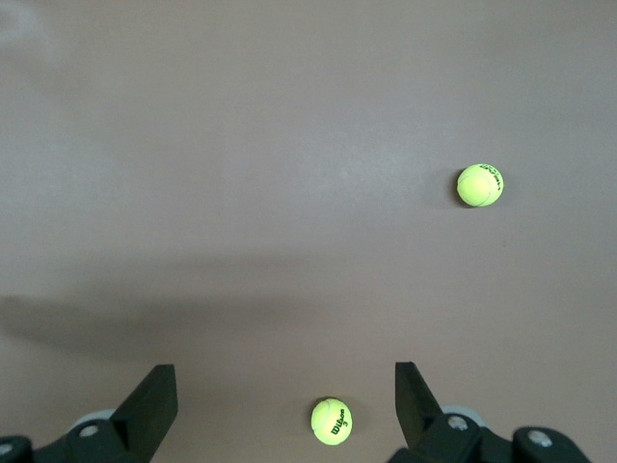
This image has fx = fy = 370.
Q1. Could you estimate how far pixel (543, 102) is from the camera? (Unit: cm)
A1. Approx. 60.8cm

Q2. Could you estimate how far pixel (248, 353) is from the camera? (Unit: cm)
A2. Approx. 64.5cm

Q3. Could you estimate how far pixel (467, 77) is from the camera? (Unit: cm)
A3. Approx. 60.5cm

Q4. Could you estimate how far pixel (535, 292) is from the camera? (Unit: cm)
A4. Approx. 63.5cm

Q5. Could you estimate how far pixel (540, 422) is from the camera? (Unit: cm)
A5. Approx. 65.6cm

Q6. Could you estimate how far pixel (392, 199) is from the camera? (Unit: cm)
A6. Approx. 62.2cm

